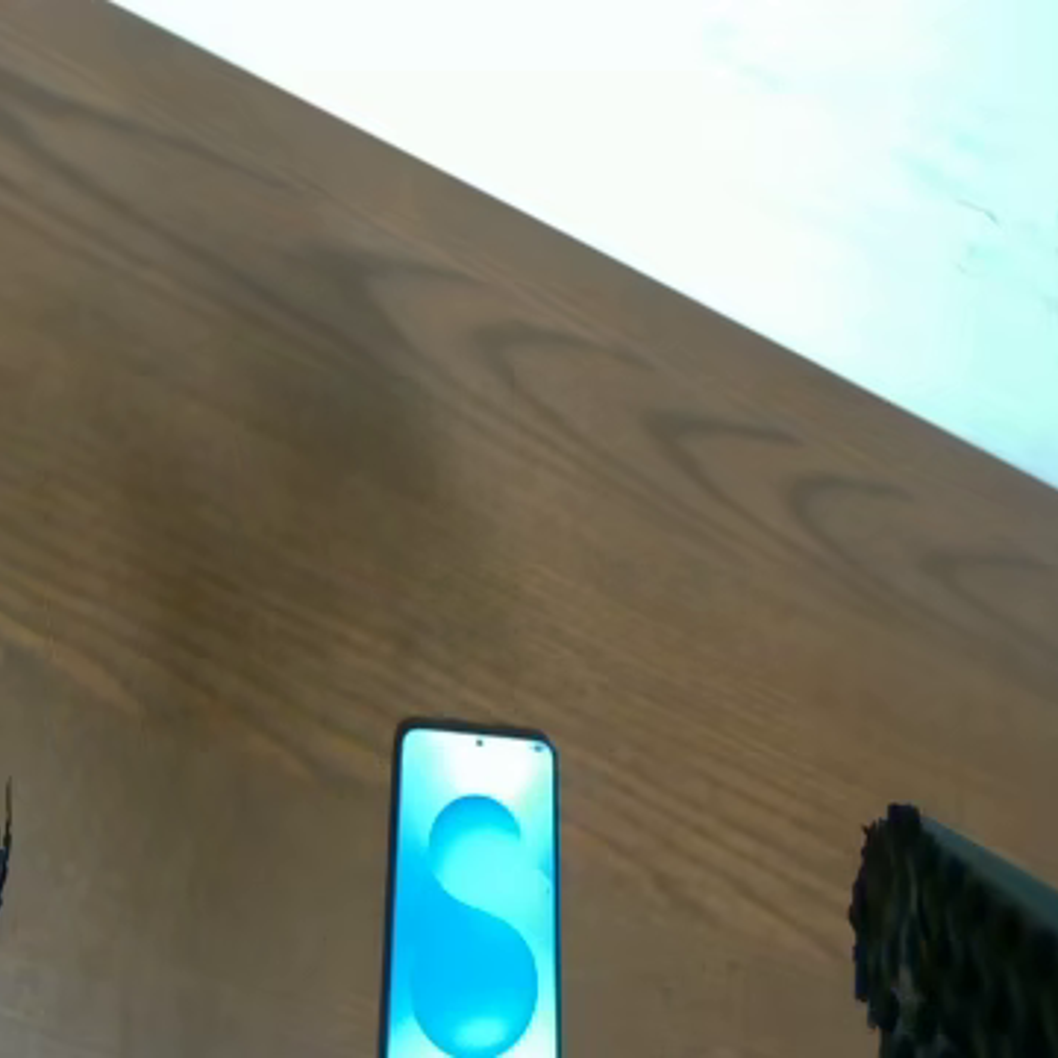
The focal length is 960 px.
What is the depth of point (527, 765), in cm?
42.8
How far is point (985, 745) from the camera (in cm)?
54.0
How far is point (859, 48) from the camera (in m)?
0.435
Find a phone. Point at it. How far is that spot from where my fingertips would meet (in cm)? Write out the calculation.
Where the fingertips would meet: at (418, 867), depth ≈ 9.5 cm
Phone: at (468, 950), depth ≈ 39.0 cm
Forward = object depth - fingertip depth = 39.0 - 9.5 = 29.5 cm
Right of the fingertips ≈ 1.8 cm
Down from the fingertips ≈ 13.9 cm
Distance = √(forward² + right² + down²) = √(29.5² + 1.8² + 13.9²) = 32.7 cm
